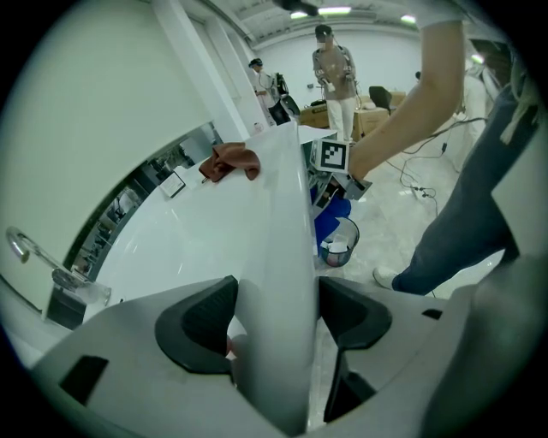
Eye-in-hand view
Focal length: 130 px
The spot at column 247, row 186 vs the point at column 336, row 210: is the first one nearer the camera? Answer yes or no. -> Yes
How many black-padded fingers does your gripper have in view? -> There are two black-padded fingers in view.
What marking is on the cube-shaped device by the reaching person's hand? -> A black-and-white square marker pattern
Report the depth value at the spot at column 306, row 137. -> Approximately 53cm.
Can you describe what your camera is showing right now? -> I'm looking through a wide, fisheye view past two black gripper fingers at a glossy white surface with a brown cloth-like item on it and a faucet off to the left. To the right, someone's arm reaches in near a bin standing on a shiny floor. Further back in the bright room, other people are standing near some cardboard boxes.
